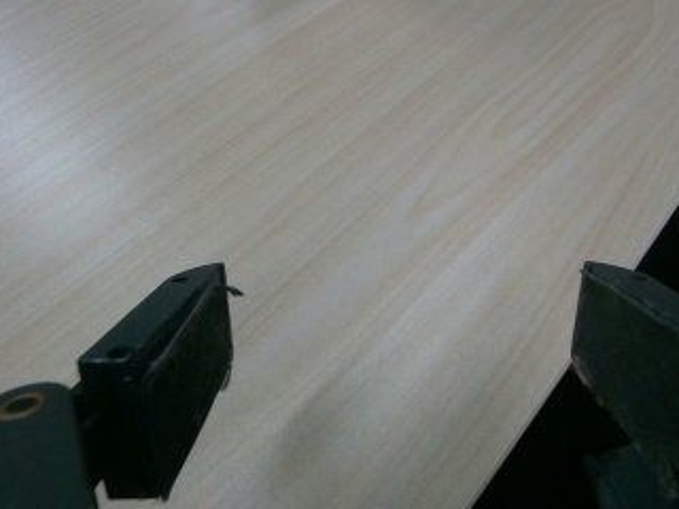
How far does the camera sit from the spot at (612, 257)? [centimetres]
Approx. 14.1 cm

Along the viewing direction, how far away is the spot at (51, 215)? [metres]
Approx. 0.185 m

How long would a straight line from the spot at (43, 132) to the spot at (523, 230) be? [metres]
Approx. 0.214 m

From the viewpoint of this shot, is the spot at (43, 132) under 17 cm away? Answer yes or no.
No

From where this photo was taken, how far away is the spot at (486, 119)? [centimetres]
Approx. 18.6 cm

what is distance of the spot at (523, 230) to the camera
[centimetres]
Approx. 15.2 cm

